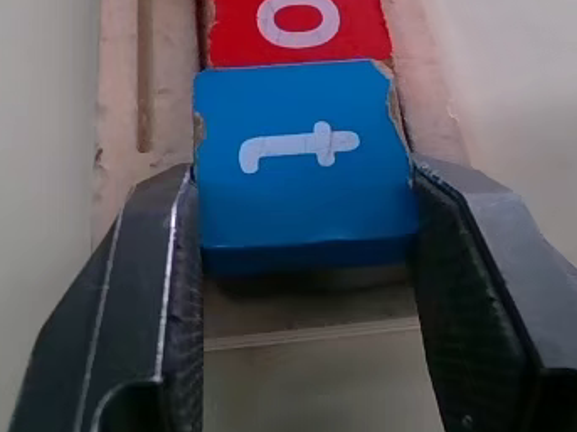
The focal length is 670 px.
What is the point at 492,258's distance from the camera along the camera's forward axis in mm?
70

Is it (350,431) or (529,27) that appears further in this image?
(529,27)

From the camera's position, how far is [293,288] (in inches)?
3.97

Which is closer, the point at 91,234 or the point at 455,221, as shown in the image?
the point at 455,221

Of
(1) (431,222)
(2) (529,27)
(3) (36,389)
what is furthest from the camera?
(2) (529,27)

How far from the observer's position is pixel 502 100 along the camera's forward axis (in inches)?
4.62

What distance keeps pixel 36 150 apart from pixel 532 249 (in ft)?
0.259

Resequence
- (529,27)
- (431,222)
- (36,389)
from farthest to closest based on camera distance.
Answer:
(529,27) → (431,222) → (36,389)

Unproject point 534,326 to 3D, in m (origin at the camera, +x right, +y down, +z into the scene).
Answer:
(0.022, 0.010, 0.064)

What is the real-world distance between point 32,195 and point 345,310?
0.053m

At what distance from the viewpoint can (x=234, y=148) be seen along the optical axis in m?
0.094

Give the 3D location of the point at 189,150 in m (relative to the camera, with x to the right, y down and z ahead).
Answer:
(-0.016, -0.011, 0.108)

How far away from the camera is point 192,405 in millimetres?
68

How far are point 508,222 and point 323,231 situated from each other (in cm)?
2.4

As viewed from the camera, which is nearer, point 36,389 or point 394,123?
point 36,389

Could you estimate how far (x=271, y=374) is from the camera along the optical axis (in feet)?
0.311

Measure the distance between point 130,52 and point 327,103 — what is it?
41mm

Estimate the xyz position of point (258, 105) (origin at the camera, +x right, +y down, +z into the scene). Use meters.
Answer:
(-0.005, -0.017, 0.098)

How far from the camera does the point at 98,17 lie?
123 millimetres

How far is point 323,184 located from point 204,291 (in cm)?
2.5

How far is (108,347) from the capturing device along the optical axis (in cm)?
6.1

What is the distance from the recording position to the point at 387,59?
0.339 ft

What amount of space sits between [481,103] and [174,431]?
0.080 m
